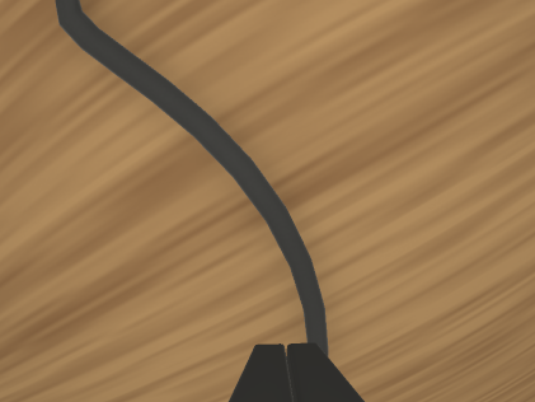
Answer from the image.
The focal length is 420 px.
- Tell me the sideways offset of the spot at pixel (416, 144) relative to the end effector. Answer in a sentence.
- The side offset from the fingertips to the spot at pixel (416, 144) works out to 3.7 cm right.
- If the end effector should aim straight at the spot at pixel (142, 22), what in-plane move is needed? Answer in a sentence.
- Centering the claw on the spot at pixel (142, 22) means moving it 3.3 cm left and 6.9 cm up.
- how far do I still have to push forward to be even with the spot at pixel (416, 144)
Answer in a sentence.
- Moving straight along its axis, the tool tip reaches the level of the spot at pixel (416, 144) after 3.3 cm.
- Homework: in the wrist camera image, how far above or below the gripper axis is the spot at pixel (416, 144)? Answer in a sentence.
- In the gripper frame, the vertical correction needed to align with the spot at pixel (416, 144) is 4.0 cm up.
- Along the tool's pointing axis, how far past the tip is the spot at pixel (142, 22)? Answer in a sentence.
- In the gripper's forward direction, the gap from the tips to the spot at pixel (142, 22) measures 3.2 cm.
